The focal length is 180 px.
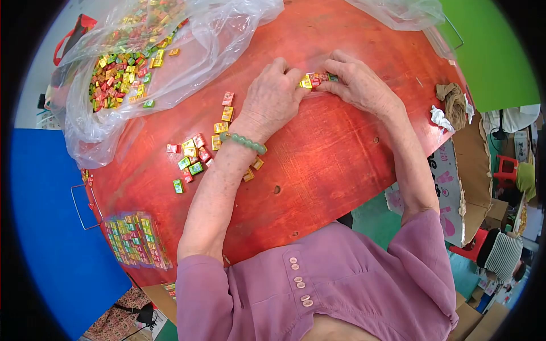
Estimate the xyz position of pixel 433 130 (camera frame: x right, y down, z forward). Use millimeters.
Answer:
(349, -87, 283)

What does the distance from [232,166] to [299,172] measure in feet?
0.41

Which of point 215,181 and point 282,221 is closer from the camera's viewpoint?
point 215,181

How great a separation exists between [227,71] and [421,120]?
41.6cm

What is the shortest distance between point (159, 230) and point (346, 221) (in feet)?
1.69

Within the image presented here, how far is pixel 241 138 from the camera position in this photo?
0.685 ft

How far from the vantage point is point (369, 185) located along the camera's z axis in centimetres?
29.8

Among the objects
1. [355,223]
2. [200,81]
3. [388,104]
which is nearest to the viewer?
[388,104]

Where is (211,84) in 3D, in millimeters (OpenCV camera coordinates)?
(-131, -157, 287)

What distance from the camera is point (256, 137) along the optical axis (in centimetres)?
21.7

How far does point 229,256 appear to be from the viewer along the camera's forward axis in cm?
31.0

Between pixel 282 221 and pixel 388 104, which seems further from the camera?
pixel 282 221

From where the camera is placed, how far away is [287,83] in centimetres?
21.0

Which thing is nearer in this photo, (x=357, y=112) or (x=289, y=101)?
(x=289, y=101)

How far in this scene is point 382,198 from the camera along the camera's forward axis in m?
0.94

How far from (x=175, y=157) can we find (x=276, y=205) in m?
0.21

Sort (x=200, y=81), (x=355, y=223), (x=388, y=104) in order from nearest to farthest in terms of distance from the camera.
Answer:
(x=388, y=104)
(x=200, y=81)
(x=355, y=223)

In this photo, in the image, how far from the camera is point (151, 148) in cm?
29.7

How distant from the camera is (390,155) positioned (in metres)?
0.29

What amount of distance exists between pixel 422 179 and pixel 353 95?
0.17 m

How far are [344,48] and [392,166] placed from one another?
0.826 feet

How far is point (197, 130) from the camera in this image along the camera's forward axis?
292 mm

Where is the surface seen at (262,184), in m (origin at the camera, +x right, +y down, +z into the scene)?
(-0.031, 0.027, 0.299)
